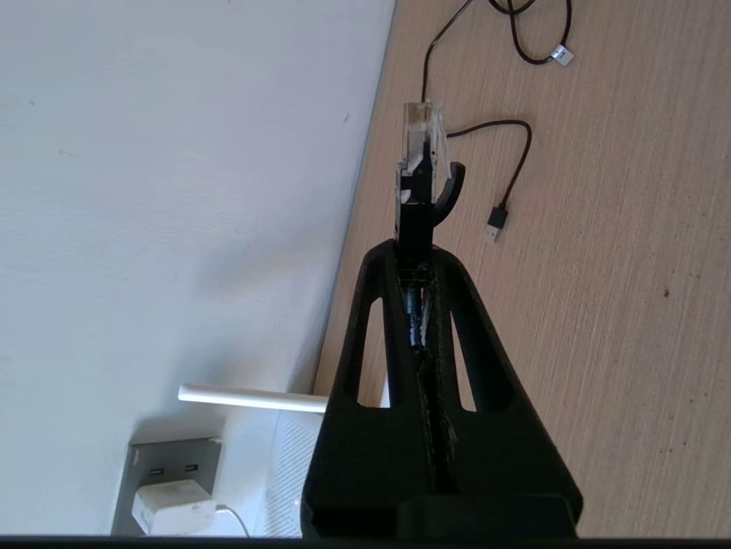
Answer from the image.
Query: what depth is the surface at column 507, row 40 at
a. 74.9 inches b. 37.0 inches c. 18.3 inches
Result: c
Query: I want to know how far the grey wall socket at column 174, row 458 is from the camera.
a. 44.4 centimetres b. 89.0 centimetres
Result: a
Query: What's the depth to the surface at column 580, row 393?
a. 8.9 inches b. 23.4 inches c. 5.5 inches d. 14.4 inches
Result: d
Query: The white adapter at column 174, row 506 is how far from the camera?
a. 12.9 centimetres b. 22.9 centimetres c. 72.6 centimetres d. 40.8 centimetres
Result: d
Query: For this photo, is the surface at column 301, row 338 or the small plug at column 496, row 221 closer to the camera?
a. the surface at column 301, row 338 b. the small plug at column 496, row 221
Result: b
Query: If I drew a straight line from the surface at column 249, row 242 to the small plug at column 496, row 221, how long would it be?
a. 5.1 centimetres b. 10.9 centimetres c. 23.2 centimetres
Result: c
